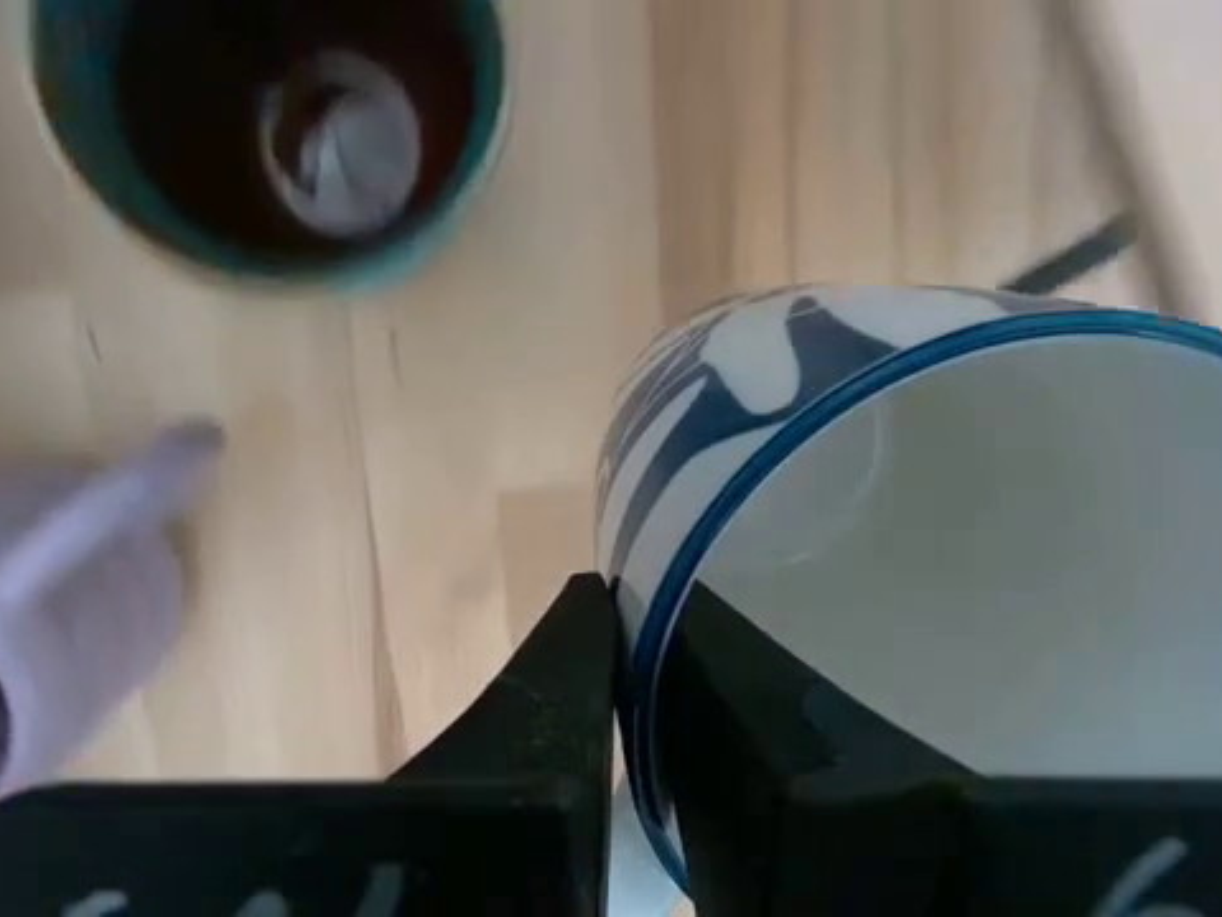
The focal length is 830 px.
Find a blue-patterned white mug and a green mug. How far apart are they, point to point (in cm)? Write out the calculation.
Blue-patterned white mug: pixel (1022, 497), depth: about 13.0 cm
Green mug: pixel (276, 126), depth: about 26.6 cm
Offset across the image: about 20.1 cm
Depth offset = 26.6 - 13.0 = 13.6 cm
Straight-line distance = sqrt(offset across the image^2 + depth offset^2) = sqrt(20.1^2 + 13.6^2) = 24.3 cm
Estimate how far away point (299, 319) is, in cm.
28.6
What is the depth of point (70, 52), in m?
0.170
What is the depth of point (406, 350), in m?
0.293
